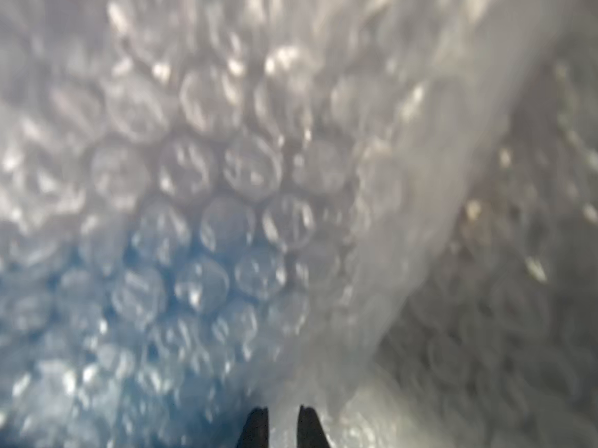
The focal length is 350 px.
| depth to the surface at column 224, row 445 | 9.2 centimeters |
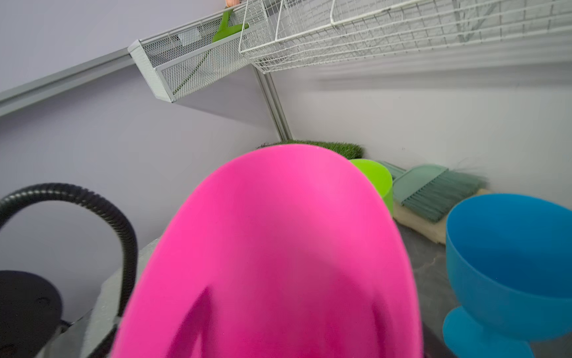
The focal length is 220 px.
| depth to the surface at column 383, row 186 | 23.6 centimeters |
